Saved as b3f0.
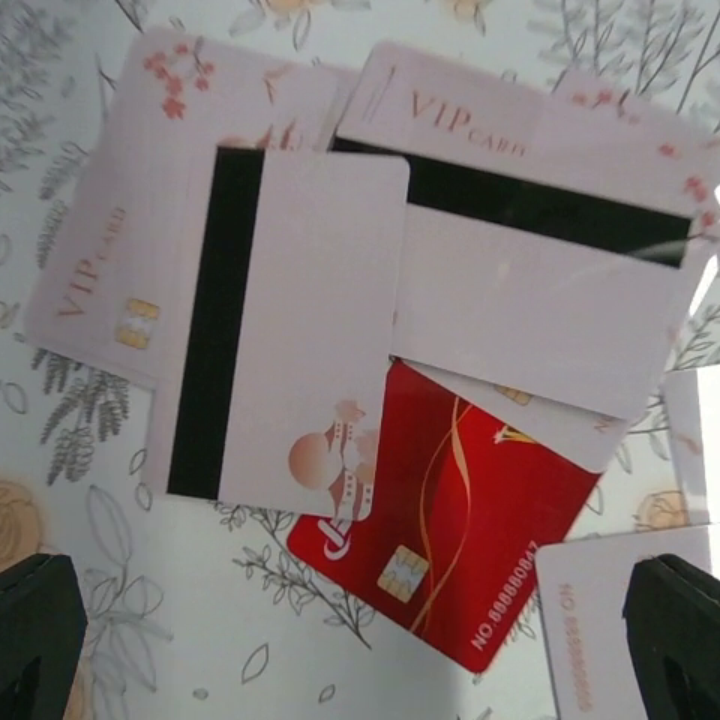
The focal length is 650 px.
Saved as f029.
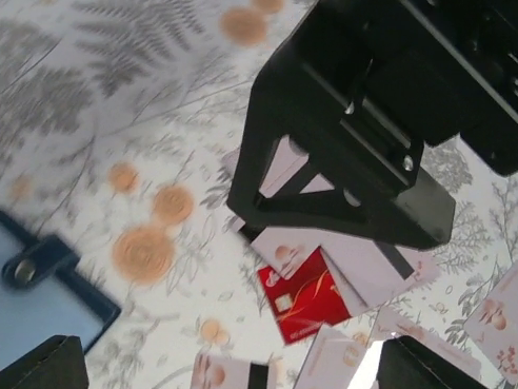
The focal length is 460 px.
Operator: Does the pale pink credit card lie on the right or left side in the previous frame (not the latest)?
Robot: left
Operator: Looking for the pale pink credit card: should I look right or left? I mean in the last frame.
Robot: right
